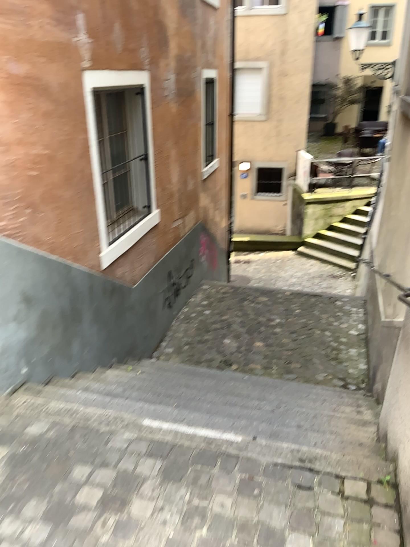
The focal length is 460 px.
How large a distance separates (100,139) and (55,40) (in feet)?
2.82

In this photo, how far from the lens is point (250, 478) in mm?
1903

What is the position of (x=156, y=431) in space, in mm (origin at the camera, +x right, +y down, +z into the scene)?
(-238, 808, 2246)

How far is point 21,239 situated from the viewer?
2.68m

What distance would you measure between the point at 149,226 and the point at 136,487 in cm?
335

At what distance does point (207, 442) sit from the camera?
84.7 inches

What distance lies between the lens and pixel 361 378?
4492 millimetres

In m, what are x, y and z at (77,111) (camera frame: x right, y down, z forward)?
(-0.89, -1.10, 3.20)

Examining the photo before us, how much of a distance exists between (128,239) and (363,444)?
2.82 metres

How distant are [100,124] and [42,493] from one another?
2.70 meters

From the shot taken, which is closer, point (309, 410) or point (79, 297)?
point (309, 410)

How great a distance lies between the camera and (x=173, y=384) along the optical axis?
11.8 feet

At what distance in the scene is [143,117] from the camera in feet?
14.7

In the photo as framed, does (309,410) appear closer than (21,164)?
No

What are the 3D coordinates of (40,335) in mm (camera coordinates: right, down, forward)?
(-1055, 438, 2943)

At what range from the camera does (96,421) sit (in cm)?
230

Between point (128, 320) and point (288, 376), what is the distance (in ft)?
5.67

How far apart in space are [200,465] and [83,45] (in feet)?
9.28

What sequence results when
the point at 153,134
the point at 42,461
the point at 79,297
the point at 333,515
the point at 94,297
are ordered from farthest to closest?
the point at 153,134 > the point at 94,297 > the point at 79,297 > the point at 42,461 > the point at 333,515

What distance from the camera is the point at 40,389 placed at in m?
2.82

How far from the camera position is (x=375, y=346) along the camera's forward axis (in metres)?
4.13

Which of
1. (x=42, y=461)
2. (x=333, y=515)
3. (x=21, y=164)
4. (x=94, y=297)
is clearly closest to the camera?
(x=333, y=515)

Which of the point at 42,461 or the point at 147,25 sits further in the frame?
the point at 147,25
